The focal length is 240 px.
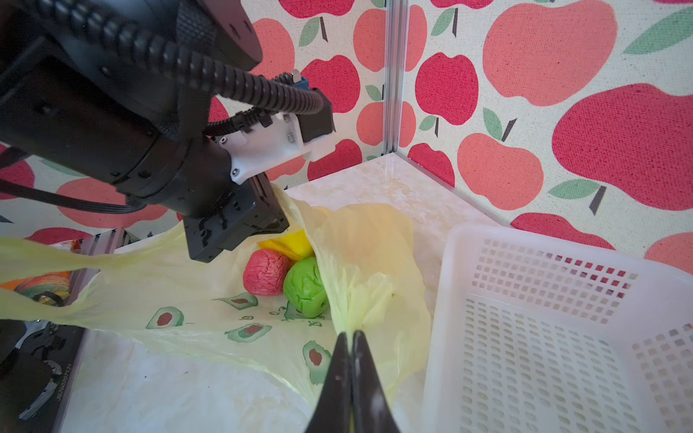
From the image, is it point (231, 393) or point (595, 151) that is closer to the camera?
point (231, 393)

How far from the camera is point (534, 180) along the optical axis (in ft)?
1.472

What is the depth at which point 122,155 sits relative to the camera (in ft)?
0.427

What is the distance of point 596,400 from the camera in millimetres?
270

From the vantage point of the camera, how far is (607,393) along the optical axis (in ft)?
0.900

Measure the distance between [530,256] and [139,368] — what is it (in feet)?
1.786

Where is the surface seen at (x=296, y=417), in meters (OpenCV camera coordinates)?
(-0.062, 0.228, 0.278)

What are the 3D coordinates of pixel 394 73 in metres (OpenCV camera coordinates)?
(0.119, -0.332, 0.649)

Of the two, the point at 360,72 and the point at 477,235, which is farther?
the point at 360,72

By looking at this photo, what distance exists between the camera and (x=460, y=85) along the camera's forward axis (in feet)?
1.720

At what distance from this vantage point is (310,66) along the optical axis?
0.567 m

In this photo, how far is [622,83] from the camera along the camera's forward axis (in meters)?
0.319

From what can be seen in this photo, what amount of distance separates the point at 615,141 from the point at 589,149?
0.099ft

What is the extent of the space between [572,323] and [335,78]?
0.632 m

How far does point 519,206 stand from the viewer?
19.16 inches

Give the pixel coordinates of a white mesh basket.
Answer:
(562, 338)

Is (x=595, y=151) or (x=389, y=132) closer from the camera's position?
(x=595, y=151)

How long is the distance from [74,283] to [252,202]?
1.702 ft
